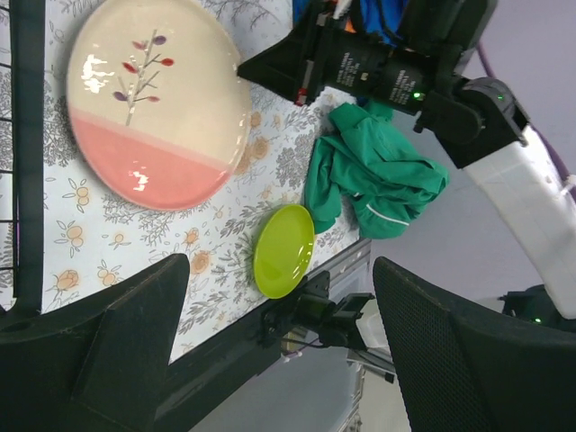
Q: In this photo, is the gripper on the left or the right side of the green garment at column 369, row 164?
A: left
Q: The lime green plate at column 283, row 256 won't move. To reach it, does the green garment at column 369, row 164 go up or down in the image?
A: down
Q: Would the fingertips end up short of the lime green plate at column 283, row 256 if the gripper moved forward exactly 30 cm? True or false?
A: false
